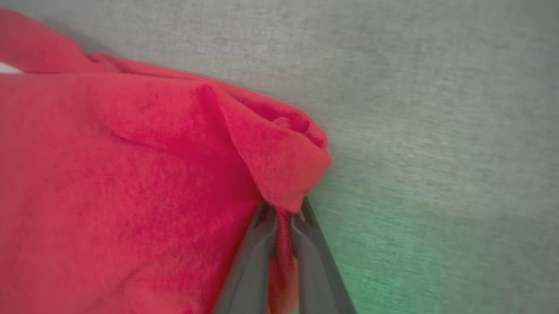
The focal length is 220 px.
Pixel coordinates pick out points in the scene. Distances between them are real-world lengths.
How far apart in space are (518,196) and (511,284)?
0.04 metres

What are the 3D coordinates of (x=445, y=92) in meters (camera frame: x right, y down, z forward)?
(0.072, -0.027, 0.091)

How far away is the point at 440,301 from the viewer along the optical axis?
8.9cm

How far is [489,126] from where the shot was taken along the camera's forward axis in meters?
0.09

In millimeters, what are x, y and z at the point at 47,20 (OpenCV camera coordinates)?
(-140, -82, 121)

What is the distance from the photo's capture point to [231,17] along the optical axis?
10.5 centimetres

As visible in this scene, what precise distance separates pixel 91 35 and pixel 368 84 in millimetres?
150

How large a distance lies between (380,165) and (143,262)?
116 mm

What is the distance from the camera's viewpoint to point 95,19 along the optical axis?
116 millimetres

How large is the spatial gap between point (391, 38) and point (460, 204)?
78 mm

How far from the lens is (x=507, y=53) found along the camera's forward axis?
8.9cm

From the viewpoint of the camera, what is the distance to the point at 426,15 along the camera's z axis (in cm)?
9.3

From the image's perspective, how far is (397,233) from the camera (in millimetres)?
91

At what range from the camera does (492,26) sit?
0.295 ft

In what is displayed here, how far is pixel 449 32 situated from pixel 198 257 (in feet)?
0.49

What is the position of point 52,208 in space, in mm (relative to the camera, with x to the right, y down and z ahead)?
(-116, 27, 106)

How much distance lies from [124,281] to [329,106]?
0.415 feet

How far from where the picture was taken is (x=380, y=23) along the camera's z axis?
96 mm
